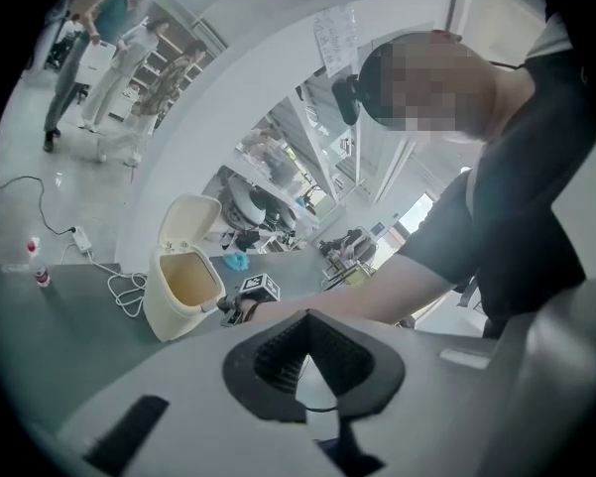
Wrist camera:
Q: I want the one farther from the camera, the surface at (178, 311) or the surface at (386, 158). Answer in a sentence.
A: The surface at (386, 158) is farther.
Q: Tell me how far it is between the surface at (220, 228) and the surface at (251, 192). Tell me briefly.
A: Roughly 35.3 centimetres in a straight line.
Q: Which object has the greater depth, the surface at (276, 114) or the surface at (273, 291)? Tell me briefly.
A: the surface at (276, 114)
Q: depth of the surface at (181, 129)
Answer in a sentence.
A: It's about 31.8 centimetres away.
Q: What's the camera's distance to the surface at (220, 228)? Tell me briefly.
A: 95.6 centimetres.
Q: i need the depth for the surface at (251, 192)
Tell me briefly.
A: Around 108.9 centimetres.
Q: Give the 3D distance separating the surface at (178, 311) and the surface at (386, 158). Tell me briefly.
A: Straight line: 343.5 centimetres.
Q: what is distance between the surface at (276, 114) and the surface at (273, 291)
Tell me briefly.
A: About 129.0 centimetres, straight-line.
